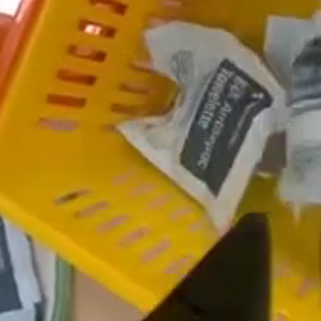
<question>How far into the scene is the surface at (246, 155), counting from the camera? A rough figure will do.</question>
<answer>The camera is 7in from the surface at (246, 155).</answer>
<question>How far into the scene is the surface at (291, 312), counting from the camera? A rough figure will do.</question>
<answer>The camera is 6in from the surface at (291, 312).</answer>
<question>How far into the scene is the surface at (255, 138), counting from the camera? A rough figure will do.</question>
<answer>The camera is 7in from the surface at (255, 138).</answer>
